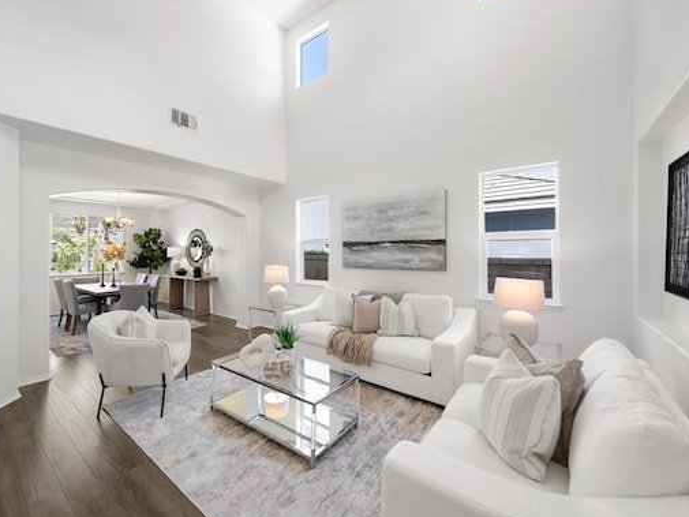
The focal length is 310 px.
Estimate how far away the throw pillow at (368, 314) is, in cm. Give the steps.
Edge pixels: (360, 296), (360, 333)
True size ~ 40.2 cm
Size in pixels = 333 - 296 = 37 px
Depth = focal length * true size / size in pixels = 310 * 40.2 / 37 = 336.8 cm
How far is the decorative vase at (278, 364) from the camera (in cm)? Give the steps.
Edge pixels: (261, 366), (295, 366)
True size ~ 25.7 cm
Size in pixels = 295 - 261 = 34 px
Depth = focal length * true size / size in pixels = 310 * 25.7 / 34 = 234.3 cm
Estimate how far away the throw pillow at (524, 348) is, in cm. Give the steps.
Edge pixels: (507, 334), (536, 363)
True size ~ 23.0 cm
Size in pixels = sqrt((536 - 507)**2 + (363 - 334)**2) = 41 px
Depth = focal length * true size / size in pixels = 310 * 23.0 / 41 = 173.9 cm
